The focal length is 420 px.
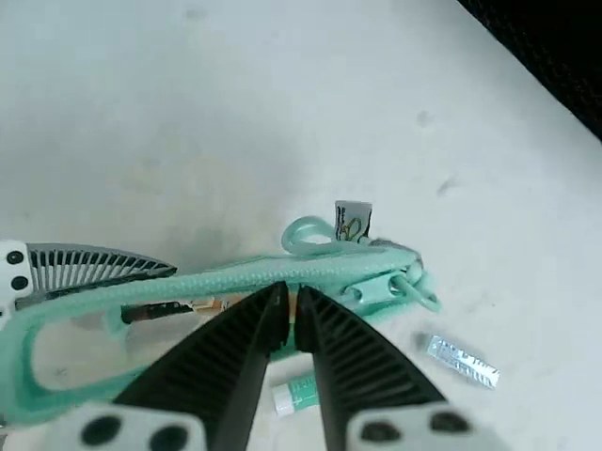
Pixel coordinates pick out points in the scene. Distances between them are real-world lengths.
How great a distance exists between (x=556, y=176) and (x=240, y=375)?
1.255 ft

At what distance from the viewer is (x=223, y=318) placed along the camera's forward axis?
114 millimetres

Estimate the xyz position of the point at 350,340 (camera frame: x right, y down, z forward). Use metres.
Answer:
(0.010, 0.029, 0.107)

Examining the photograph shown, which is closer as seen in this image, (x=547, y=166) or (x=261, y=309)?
(x=261, y=309)

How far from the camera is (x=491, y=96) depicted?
0.387 m

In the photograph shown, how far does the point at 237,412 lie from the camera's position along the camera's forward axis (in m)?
0.092

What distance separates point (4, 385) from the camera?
15.0cm

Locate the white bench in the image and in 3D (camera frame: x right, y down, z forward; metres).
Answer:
(188, 113), at (-0.097, -0.090, 0.339)

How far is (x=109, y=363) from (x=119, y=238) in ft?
0.290

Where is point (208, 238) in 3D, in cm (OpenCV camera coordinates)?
(-7.8, 1.0, 32.4)

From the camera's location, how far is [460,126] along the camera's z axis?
377mm

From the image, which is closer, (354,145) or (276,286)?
(276,286)

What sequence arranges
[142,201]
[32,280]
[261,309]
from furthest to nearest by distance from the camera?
1. [142,201]
2. [32,280]
3. [261,309]

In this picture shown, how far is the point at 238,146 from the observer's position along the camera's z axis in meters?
0.341

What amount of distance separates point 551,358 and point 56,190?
0.412 m

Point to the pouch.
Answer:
[328,271]

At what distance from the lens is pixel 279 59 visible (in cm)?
36.0

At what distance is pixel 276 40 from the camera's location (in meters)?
0.362

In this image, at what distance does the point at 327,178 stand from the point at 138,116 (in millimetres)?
156
